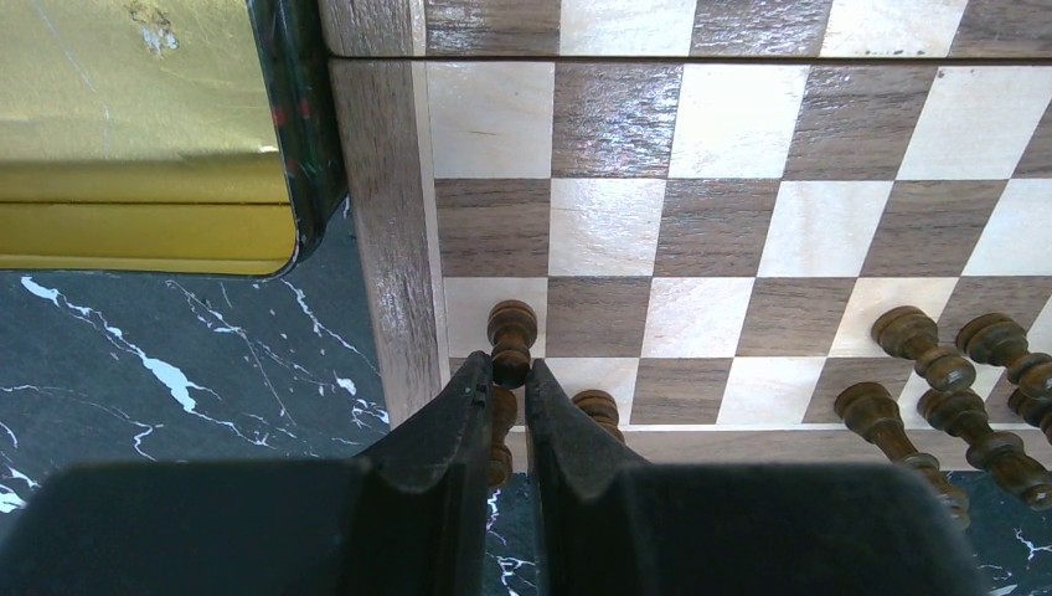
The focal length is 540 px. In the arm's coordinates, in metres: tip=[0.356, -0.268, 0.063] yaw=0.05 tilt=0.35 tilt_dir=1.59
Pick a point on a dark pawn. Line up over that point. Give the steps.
Dark pawn: at (903, 329)
Spot straight below the gripper: (507, 353)
Error right in the image ≈ 0.117 m
Error up in the image ≈ 0.005 m
Image right, in the arm's axes = (cos(yaw), sin(yaw)) = (cos(0.05), sin(0.05)) = (0.999, 0.050)
Image up, in the arm's axes = (-sin(yaw), cos(yaw)) = (-0.050, 0.999)
Move = error right × image right + error up × image up = 0.117 × (0.999, 0.050) + 0.005 × (-0.050, 0.999) = (0.117, 0.011) m
Goal = tip + move = (0.356, -0.268) + (0.117, 0.011) = (0.473, -0.257) m
Length of the move = √(0.117² + 0.011²) = 0.118 m
Lined up already (within 0.02 m)? 0.118 ≥ 0.02, so no
